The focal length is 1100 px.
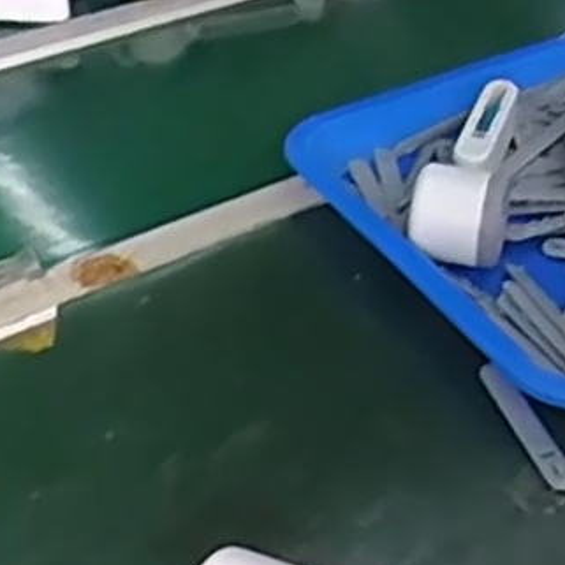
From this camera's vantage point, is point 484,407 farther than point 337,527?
Yes

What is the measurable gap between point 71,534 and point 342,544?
0.421ft

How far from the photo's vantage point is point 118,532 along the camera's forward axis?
531mm

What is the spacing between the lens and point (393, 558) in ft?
1.68

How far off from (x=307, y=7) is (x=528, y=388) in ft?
2.23

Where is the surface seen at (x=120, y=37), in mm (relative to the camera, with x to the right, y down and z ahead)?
(-156, -237, 1082)

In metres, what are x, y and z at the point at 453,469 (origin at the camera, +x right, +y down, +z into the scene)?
(0.087, 0.096, 0.560)

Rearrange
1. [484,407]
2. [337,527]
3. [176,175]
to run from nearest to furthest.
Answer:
[337,527] → [484,407] → [176,175]

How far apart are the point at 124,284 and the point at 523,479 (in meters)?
0.28

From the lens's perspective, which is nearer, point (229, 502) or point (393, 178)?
point (229, 502)

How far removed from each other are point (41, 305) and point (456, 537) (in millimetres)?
297

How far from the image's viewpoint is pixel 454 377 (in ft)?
1.99

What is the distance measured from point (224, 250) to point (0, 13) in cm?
45.7

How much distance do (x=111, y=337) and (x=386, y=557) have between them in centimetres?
22.6

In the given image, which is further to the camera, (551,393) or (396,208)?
(396,208)

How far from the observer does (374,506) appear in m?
0.55

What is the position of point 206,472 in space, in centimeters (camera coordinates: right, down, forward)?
(-3.7, 9.5, 55.8)

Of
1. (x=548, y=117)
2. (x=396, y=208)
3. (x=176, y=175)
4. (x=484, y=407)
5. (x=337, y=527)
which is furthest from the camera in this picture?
(x=176, y=175)

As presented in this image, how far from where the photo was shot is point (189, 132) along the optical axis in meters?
1.78

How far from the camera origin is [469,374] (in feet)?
1.98

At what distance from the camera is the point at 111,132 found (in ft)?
5.91

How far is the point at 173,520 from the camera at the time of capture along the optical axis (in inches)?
20.96

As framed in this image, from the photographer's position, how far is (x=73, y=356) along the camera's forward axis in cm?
64.7
